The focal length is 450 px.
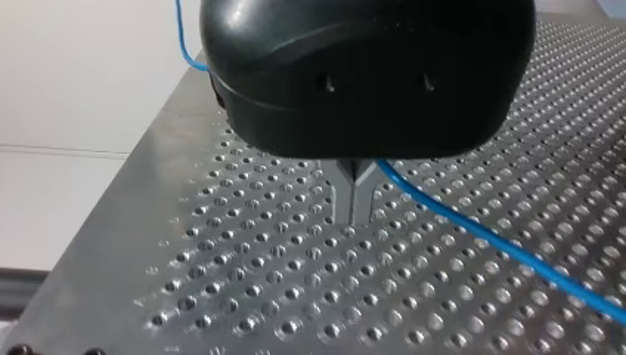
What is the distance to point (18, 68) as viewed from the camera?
4.274 ft

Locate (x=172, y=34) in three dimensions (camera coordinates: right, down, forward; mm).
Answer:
(-401, -430, 1237)

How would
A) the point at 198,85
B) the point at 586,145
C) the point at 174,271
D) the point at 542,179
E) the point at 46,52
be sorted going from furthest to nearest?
the point at 46,52 > the point at 198,85 > the point at 586,145 > the point at 542,179 > the point at 174,271

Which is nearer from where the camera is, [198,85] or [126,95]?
[198,85]

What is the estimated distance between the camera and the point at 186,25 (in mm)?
1250

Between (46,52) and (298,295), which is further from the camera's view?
(46,52)

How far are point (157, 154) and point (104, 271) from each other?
113mm

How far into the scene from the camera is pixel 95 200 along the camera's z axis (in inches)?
52.03

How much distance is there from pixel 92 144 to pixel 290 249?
4.640 ft

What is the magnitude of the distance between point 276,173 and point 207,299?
116 mm

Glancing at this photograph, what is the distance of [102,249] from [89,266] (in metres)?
0.01

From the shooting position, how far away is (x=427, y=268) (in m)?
0.25

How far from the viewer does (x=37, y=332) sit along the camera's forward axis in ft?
0.65

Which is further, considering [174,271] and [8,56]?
[8,56]

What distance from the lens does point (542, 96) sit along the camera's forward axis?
1.500ft

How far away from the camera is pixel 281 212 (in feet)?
0.91

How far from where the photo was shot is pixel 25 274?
258 mm

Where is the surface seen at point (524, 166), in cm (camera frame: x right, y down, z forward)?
(15.8, -1.9, 34.5)

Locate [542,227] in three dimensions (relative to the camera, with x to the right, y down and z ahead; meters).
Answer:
(0.143, 0.023, 0.286)

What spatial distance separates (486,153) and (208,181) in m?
0.21

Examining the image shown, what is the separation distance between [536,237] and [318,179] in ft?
0.47

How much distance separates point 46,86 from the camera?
4.383 feet

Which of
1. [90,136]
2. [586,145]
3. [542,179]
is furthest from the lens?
[90,136]
